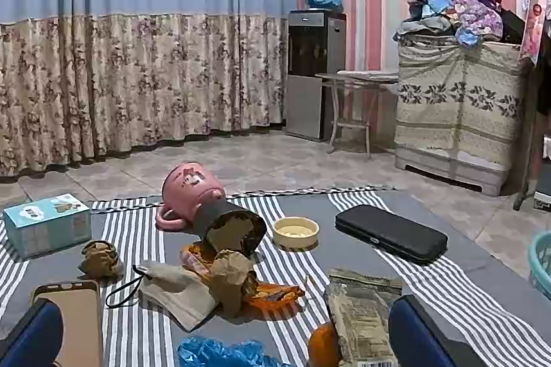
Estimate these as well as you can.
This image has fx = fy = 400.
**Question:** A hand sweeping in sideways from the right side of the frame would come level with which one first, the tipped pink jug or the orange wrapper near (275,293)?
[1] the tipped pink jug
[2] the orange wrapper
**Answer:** [2]

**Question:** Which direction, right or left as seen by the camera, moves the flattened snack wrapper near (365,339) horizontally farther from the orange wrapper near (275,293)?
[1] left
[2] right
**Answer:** [2]

